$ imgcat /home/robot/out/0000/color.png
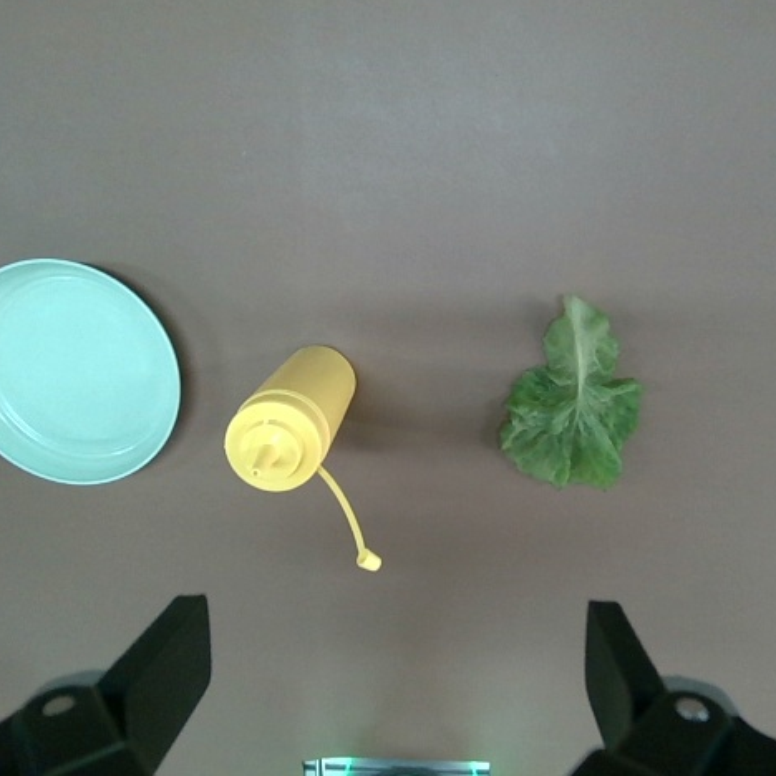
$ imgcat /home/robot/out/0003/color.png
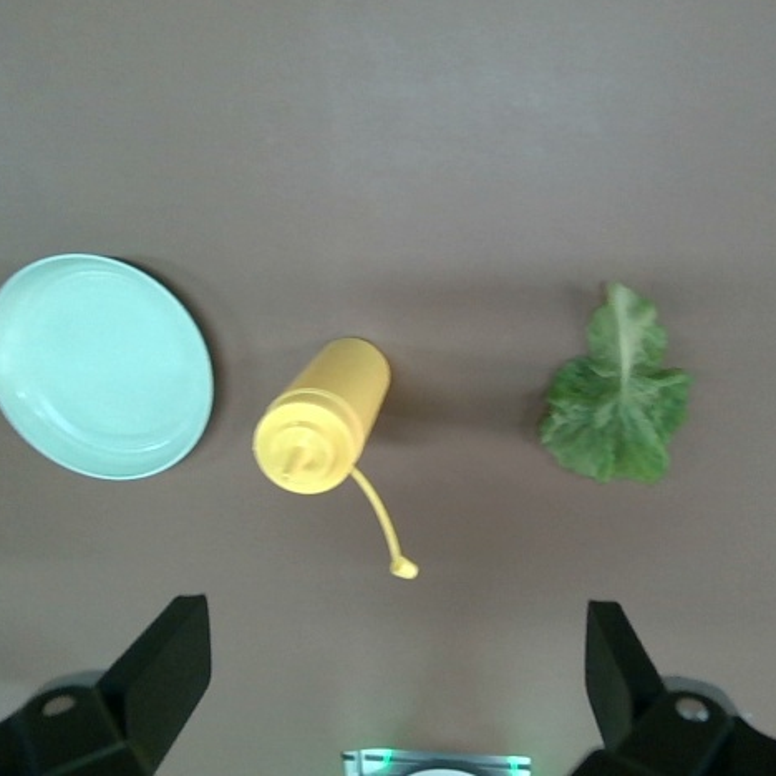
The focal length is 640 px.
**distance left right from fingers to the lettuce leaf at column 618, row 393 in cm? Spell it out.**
right by fifteen centimetres

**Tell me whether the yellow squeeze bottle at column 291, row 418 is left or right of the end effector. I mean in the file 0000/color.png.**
left

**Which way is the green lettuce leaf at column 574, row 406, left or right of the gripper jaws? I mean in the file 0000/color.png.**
right

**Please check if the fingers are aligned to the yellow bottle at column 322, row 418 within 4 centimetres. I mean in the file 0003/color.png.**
no

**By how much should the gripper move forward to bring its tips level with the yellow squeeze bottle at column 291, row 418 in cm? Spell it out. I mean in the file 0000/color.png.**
twenty-four centimetres

